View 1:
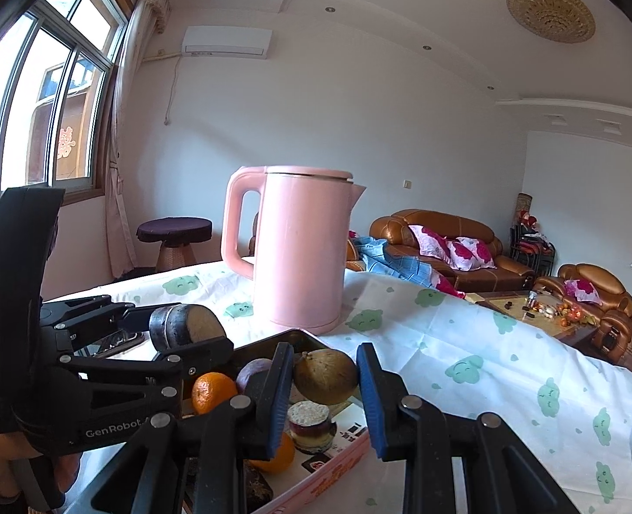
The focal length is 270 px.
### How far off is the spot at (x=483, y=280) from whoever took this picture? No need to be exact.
224 cm

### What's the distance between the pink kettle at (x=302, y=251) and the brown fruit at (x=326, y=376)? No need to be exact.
25 cm

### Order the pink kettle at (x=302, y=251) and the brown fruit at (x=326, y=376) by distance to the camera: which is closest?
the brown fruit

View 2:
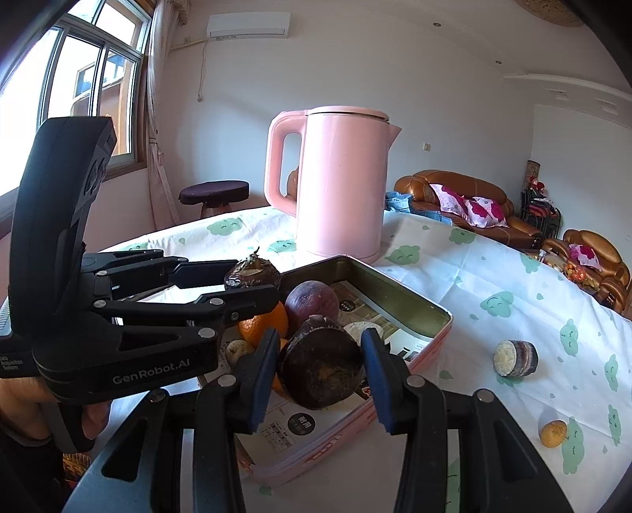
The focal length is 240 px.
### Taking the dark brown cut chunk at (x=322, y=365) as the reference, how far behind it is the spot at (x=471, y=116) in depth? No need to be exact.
217 cm

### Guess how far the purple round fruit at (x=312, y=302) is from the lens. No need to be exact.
20 cm

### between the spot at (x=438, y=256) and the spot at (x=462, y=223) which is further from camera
the spot at (x=462, y=223)

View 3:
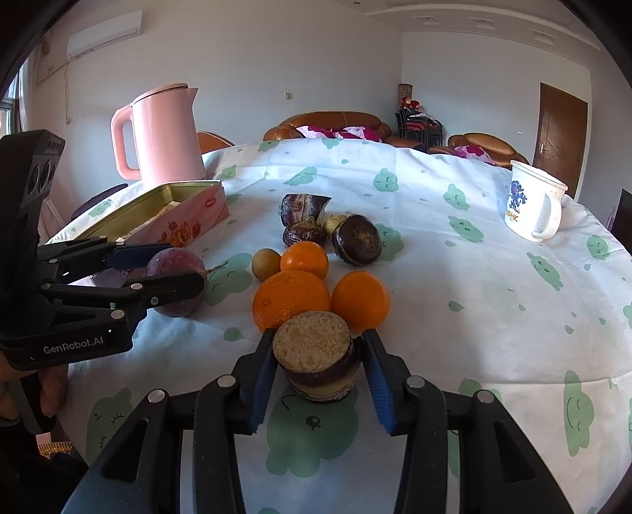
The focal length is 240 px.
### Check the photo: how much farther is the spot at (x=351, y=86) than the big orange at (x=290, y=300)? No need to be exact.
269 cm

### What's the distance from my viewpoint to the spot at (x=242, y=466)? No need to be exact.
8 cm

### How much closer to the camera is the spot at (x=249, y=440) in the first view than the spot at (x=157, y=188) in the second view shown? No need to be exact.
166 cm

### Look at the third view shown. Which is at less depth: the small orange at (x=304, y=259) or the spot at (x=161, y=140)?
the small orange at (x=304, y=259)

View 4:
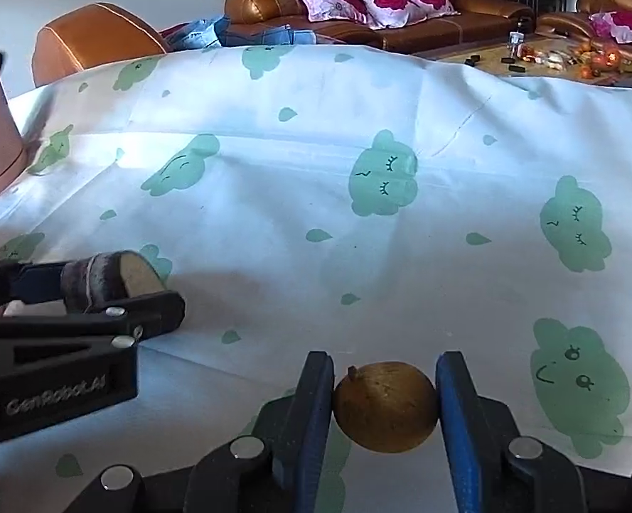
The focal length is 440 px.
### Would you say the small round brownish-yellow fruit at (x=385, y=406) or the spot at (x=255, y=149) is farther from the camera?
the spot at (x=255, y=149)

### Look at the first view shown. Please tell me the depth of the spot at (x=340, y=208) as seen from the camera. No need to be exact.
34 cm

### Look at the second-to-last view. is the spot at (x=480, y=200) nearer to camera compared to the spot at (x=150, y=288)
no

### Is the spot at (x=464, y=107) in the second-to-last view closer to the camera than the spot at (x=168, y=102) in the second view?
no

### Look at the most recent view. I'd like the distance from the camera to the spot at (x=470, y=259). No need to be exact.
21 cm

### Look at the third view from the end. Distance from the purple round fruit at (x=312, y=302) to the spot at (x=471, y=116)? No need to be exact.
360 cm

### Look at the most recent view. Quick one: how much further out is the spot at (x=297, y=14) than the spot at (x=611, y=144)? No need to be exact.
193 cm

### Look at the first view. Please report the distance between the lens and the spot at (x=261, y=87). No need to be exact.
209 cm

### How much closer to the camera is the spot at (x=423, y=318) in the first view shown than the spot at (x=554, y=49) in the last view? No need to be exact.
123 cm

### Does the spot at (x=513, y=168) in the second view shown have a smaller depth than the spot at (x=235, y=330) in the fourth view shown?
no

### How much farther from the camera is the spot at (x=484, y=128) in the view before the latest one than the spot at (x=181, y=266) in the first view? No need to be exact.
88 cm

